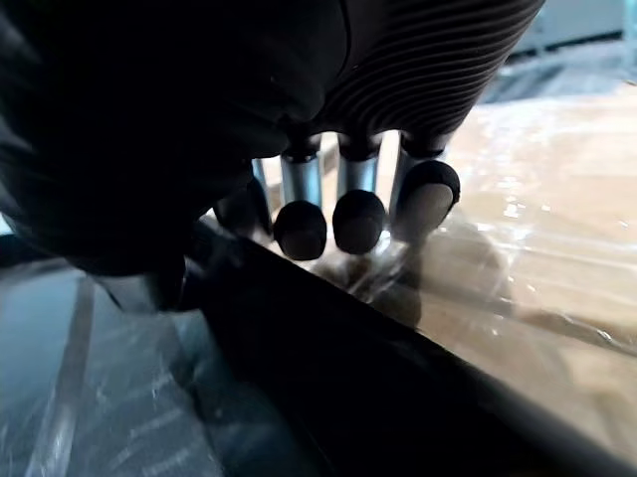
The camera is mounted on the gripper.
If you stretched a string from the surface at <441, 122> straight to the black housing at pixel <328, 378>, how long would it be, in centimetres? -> approx 6.9 cm
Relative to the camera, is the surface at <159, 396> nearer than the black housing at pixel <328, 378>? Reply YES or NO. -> NO
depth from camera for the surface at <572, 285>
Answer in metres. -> 0.089 m, roughly.
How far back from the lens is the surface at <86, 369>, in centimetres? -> Roughly 11.7 cm from the viewpoint.
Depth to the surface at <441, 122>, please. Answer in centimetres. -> 7.3 cm.
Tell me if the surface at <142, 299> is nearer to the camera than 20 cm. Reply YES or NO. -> YES
